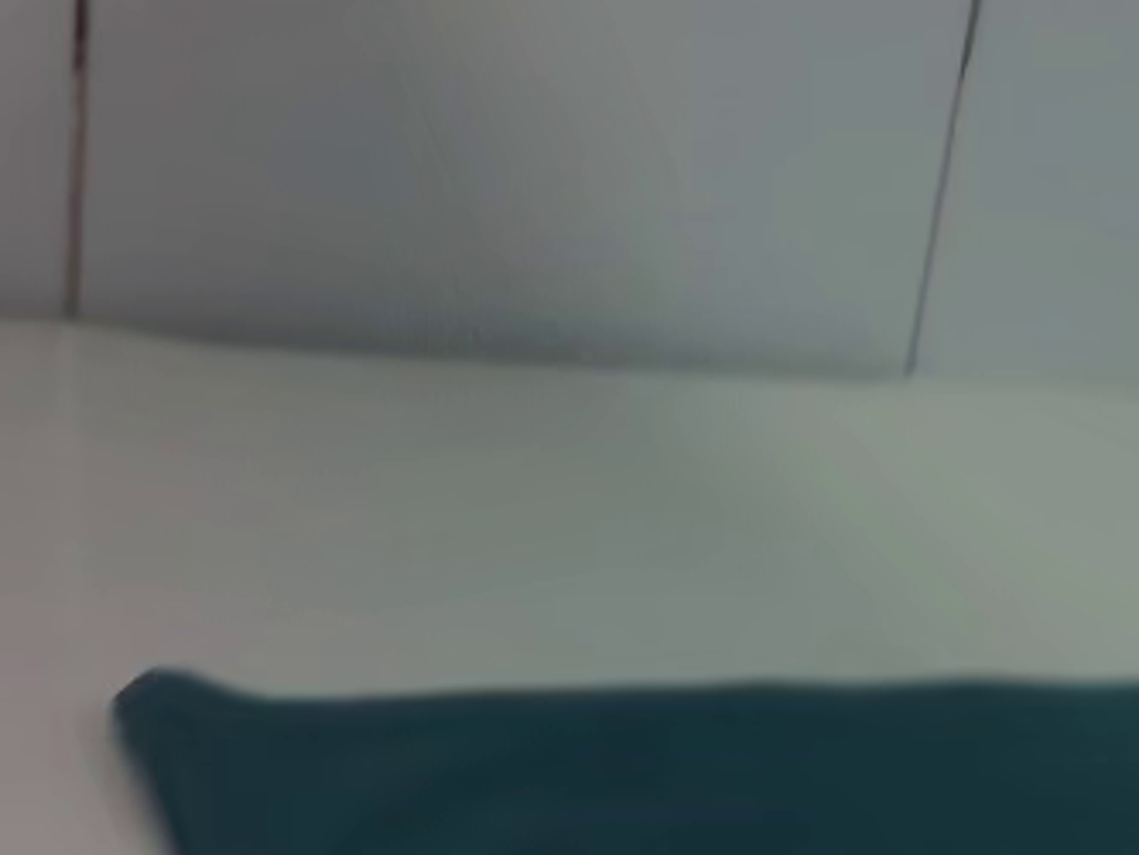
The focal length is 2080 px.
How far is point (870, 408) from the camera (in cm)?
96.2
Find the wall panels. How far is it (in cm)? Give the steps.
Pixel: (538, 32)
Edges: (94, 35), (952, 64)
Size in pixels = sqrt((952 - 94)^2 + (64 - 35)^2) = 858 px
Actual size: about 38.2 cm
Distance = focal length * actual size / size in pixels = 2080 * 38.2 / 858 = 92.6 cm
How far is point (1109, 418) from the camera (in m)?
1.018
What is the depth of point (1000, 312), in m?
1.040
